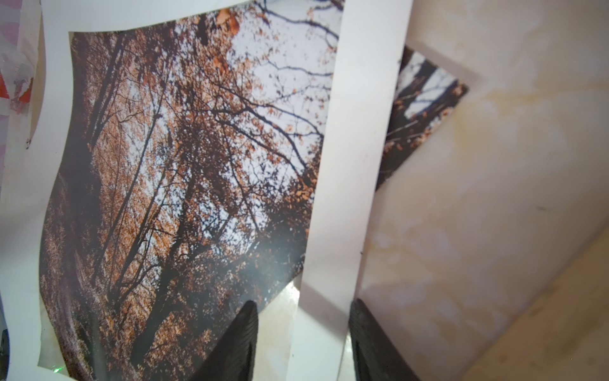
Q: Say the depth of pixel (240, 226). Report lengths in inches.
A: Around 4.8 inches.
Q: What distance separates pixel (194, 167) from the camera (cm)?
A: That's 13.4 centimeters.
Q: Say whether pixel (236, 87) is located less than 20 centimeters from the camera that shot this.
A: yep
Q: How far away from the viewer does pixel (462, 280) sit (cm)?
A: 7.8 centimeters, roughly.
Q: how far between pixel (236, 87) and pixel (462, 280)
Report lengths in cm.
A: 13.3 centimeters or so.
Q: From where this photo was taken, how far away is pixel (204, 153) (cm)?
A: The camera is 13.0 centimeters from pixel (204, 153).
